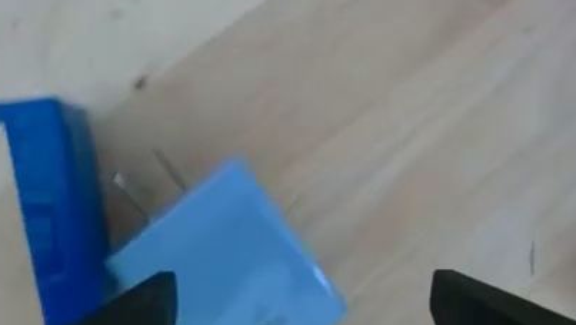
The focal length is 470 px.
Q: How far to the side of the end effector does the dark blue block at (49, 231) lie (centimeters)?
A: I'd say 5.7 cm left.
